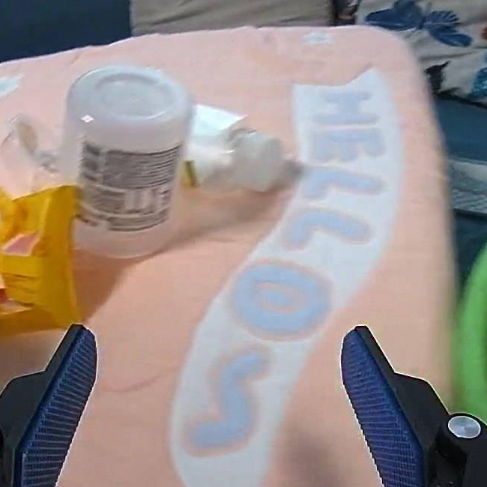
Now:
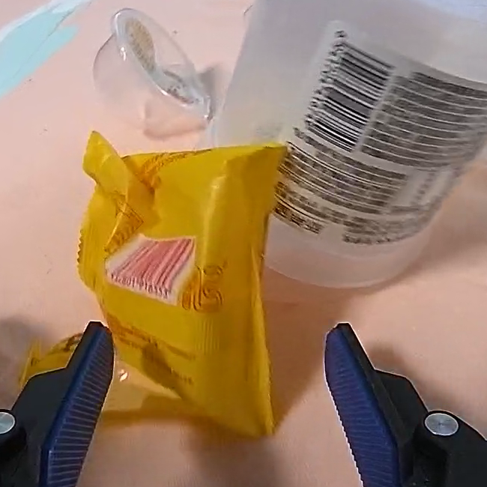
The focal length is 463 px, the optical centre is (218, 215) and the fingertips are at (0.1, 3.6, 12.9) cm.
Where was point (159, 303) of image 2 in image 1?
[22, 257]
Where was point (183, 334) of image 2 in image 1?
[32, 269]
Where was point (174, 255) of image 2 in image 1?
[30, 238]
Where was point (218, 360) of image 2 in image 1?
[47, 281]
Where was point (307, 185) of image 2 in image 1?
[87, 202]
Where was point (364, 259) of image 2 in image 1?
[127, 241]
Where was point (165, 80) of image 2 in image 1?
[43, 160]
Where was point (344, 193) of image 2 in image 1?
[101, 204]
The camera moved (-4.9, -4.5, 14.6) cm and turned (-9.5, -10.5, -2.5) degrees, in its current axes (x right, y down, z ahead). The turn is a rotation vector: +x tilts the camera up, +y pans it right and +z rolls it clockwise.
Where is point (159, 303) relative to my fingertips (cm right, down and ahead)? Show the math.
Match in image 1: (22, 257)
Lens distortion: large, but it has little effect on this depth
Corrected for the turn = (22, 257) rotated by (9.5, 10.5, 2.5) degrees = (116, 173)
Parallax in y = 173 − 303 = -130 px
Pixels from centre = 173 − 215 = -42 px
Depth = (focal length × move down − pixels from centre × move ahead) ÷ parallax = (463 × (-4.5) − (-42) × 14.6) ÷ (-130) = (-2083.5 − (-613.2)) ÷ (-130) = -1470.3 ÷ (-130) = 11.3 cm
Right of the camera = (x − centre x) × depth ÷ focal length = (159 − 218) × 11.3 ÷ 463 = -1.4 cm
Down from the camera = (y − centre y) × depth ÷ focal length = (303 − 215) × 11.3 ÷ 463 = 2.1 cm
Offset = (right, down, depth) − fingertips = (-1.4, 2.1, 11.3) − (0.1, 3.6, 12.9) = (-1.5, -1.5, -1.6) cm
Between the fingers? no
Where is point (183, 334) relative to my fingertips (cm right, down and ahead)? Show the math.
Match in image 1: (32, 269)
Lens distortion: large, but it has little effect on this depth
Corrected for the turn = (32, 269) rotated by (9.5, 10.5, 2.5) degrees = (125, 185)
Parallax in y = 185 − 334 = -149 px
Pixels from centre = 185 − 215 = -30 px
Depth = (focal length × move down − pixels from centre × move ahead) ÷ parallax = (463 × (-4.5) − (-30) × 14.6) ÷ (-149) = (-2083.5 − (-438)) ÷ (-149) = -1645.5 ÷ (-149) = 11.0 cm
Right of the camera = (x − centre x) × depth ÷ focal length = (183 − 218) × 11.0 ÷ 463 = -0.8 cm
Down from the camera = (y − centre y) × depth ÷ focal length = (334 − 215) × 11.0 ÷ 463 = 2.8 cm
Offset = (right, down, depth) − fingertips = (-0.8, 2.8, 11.0) − (0.1, 3.6, 12.9) = (-0.9, -0.8, -1.9) cm
Between the fingers? maybe
